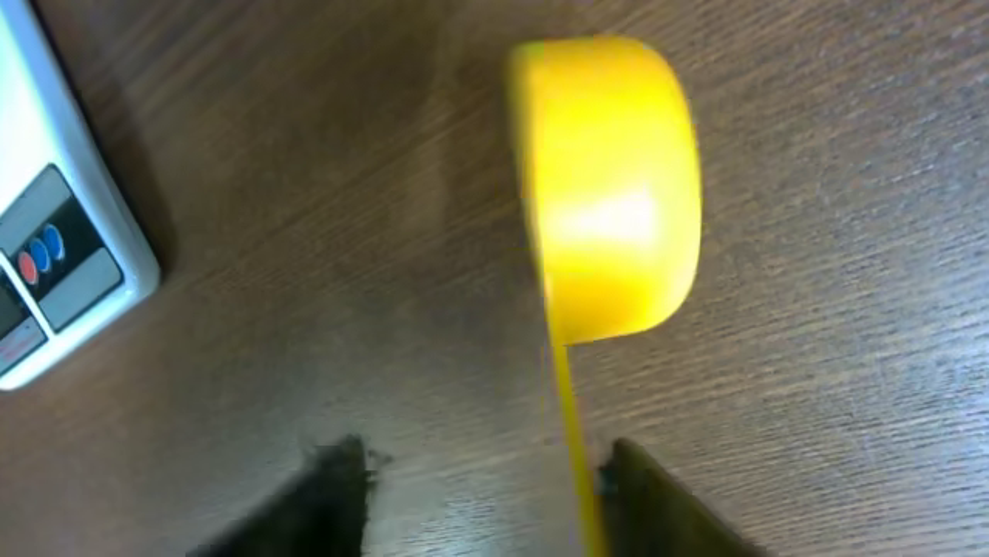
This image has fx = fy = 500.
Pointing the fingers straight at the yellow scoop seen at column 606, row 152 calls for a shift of 2.2cm right and 5.3cm up.
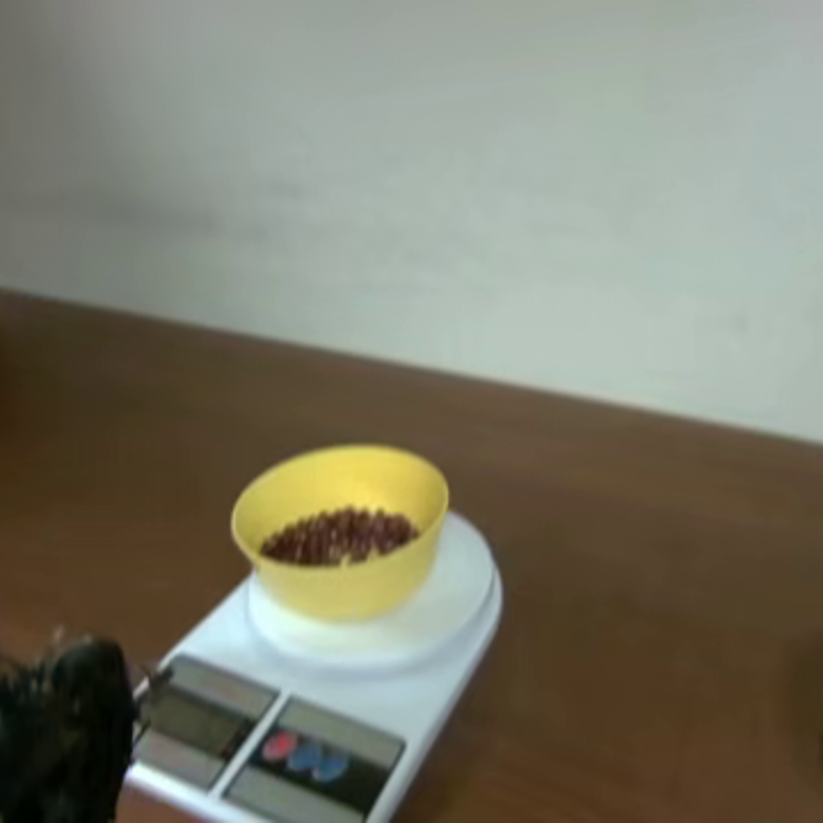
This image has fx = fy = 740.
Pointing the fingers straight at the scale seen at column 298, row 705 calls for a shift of 9.8cm left and 21.7cm down.
